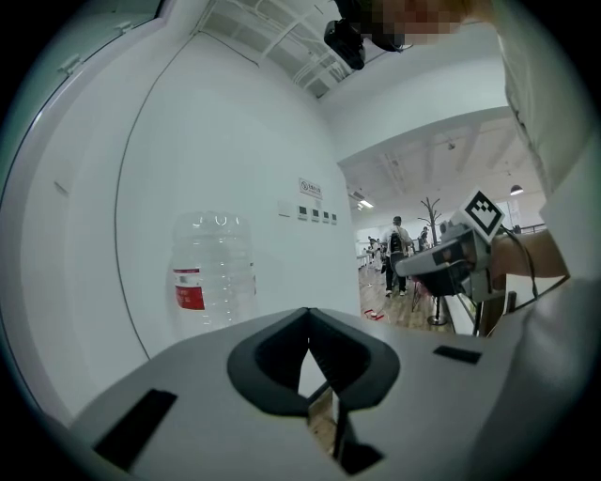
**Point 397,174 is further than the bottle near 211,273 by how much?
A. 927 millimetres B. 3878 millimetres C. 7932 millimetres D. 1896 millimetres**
B.

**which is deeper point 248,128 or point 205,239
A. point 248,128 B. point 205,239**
A.

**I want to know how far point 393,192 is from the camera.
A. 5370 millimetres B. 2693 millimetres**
A.

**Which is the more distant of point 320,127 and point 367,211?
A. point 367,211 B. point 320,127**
A.

